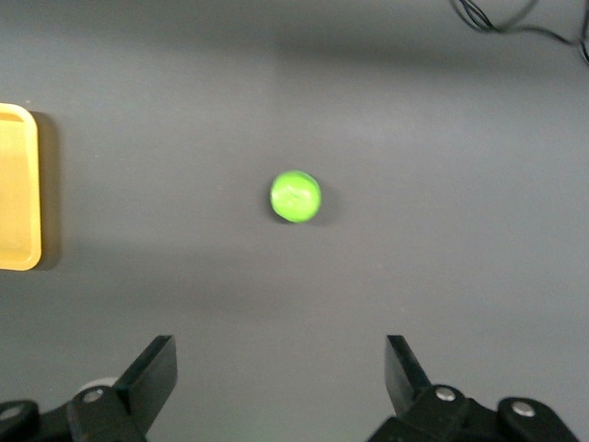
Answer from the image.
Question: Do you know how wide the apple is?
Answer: 3.0 inches

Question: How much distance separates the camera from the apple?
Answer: 20.2 inches

